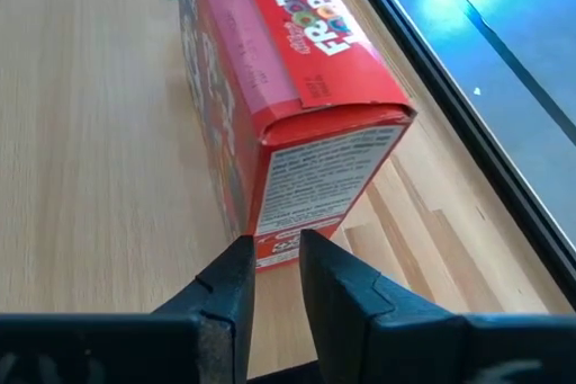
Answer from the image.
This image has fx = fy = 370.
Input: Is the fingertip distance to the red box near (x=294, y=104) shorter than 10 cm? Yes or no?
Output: yes
